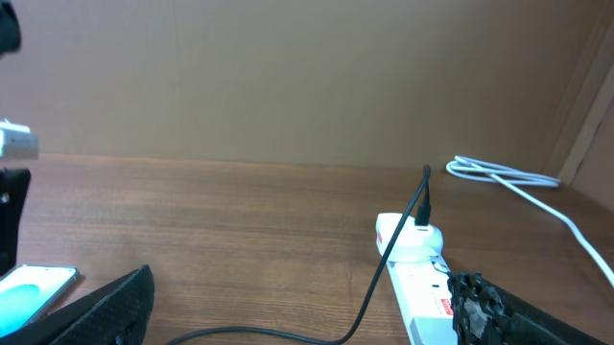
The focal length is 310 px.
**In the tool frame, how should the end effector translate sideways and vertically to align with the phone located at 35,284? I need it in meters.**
In gripper coordinates, pointing the fingers straight at the phone located at 35,284 calls for a shift of 0.276 m left and 0.165 m down.

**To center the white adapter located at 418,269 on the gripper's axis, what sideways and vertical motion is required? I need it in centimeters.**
To center the white adapter located at 418,269 on the tool axis, the gripper moves 12.5 cm right and 16.8 cm down.

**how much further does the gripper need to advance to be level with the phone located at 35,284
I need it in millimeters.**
Estimated 165 mm.

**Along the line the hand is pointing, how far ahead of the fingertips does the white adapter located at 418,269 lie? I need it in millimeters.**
Approx. 194 mm.

